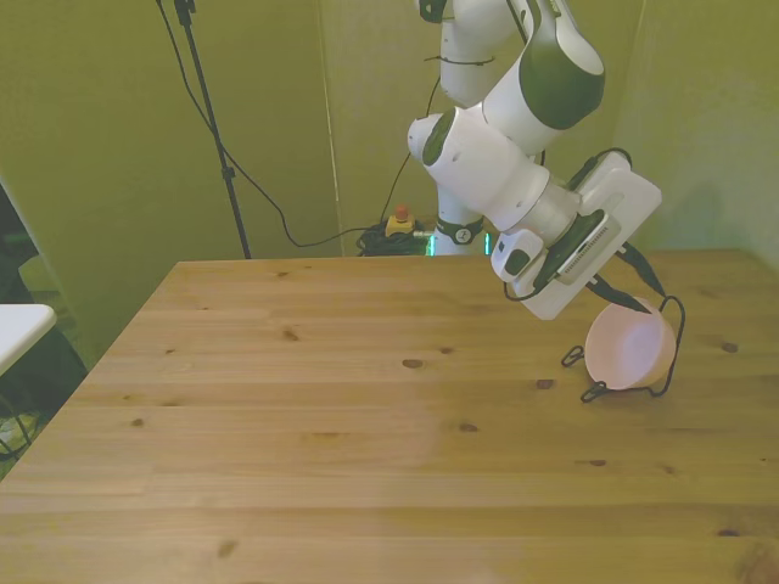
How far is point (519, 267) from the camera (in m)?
0.559
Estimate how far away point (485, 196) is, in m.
0.522
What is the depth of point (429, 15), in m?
0.822
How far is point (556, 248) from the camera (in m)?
0.556
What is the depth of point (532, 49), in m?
0.494
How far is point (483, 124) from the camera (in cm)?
52.1
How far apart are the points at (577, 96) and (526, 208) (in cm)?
12.0
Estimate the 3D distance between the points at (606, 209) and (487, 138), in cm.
16.3
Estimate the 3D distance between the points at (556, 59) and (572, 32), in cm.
5.4
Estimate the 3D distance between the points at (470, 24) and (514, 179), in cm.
28.9
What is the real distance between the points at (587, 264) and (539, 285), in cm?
5.9
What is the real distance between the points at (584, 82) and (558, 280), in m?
0.218
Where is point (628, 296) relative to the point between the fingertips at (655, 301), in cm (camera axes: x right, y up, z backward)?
-4.0, 0.6, 1.3
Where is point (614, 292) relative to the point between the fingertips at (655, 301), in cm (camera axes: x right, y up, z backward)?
-5.8, 1.1, 1.4
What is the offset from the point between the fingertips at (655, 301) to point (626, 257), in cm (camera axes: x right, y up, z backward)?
-5.2, 5.3, 3.1
